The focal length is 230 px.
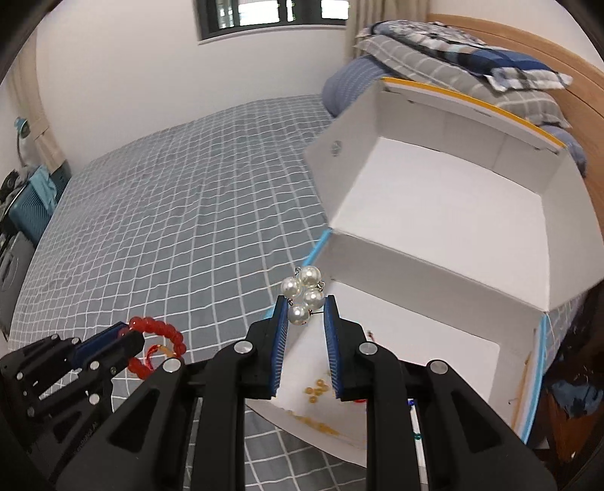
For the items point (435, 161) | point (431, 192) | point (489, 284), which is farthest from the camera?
point (435, 161)

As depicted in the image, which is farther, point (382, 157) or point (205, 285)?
point (205, 285)

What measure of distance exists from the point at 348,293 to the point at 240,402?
31.9 centimetres

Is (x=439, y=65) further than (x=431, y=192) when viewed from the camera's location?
Yes

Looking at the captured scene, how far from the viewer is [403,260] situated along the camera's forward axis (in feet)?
0.86

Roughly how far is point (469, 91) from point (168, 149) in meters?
1.03

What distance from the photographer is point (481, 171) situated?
292 millimetres

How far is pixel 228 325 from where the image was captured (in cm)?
33.3

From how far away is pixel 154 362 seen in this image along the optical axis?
28.5 centimetres

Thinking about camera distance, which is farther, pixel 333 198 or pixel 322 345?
pixel 322 345

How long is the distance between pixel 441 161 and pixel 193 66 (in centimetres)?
107.4

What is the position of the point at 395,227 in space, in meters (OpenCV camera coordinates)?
(0.116, -0.023, 0.274)

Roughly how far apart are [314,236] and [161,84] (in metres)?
1.04

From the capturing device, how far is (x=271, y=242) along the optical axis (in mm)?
453

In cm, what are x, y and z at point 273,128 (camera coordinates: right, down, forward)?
(-11.6, -45.7, 82.6)

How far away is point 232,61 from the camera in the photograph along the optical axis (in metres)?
0.78

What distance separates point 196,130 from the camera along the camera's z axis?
2.799 ft

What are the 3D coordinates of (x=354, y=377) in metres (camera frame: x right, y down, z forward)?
(0.017, 0.043, 0.066)

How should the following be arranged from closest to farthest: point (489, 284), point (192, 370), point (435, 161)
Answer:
point (192, 370) → point (489, 284) → point (435, 161)

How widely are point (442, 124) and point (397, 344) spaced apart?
0.35m

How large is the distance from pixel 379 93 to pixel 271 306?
386 mm

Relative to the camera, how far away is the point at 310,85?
95.1cm

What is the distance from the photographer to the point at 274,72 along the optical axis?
2.835 ft
